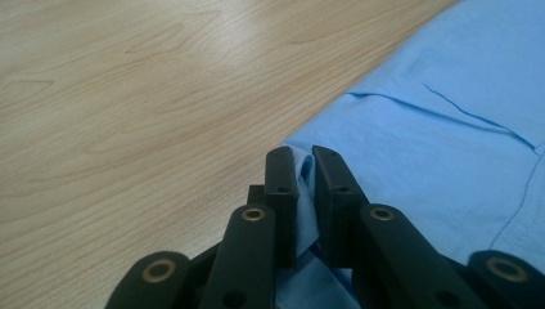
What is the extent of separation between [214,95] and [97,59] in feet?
0.223

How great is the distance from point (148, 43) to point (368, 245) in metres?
0.152

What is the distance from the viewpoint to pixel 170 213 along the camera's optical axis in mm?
106

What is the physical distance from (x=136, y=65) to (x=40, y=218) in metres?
0.083

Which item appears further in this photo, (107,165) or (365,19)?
(365,19)

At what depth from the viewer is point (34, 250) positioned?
0.318ft

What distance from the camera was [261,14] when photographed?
17.1 cm

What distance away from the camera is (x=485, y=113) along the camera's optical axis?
11.6cm

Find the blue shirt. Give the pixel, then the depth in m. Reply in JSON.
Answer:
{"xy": [451, 129], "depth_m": 0.110}

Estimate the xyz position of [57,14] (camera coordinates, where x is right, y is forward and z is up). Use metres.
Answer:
(-0.126, 0.163, 0.082)

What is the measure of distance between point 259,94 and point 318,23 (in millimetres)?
68

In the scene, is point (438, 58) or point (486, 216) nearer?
point (486, 216)

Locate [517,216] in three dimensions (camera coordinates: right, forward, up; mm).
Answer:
(78, 88, -20)

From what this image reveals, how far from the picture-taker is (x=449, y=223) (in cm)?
8.8

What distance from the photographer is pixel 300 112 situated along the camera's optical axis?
13.3cm

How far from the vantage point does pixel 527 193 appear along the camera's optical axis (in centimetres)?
9.1

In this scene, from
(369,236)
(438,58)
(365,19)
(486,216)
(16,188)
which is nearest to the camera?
(369,236)

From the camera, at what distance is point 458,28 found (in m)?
0.160
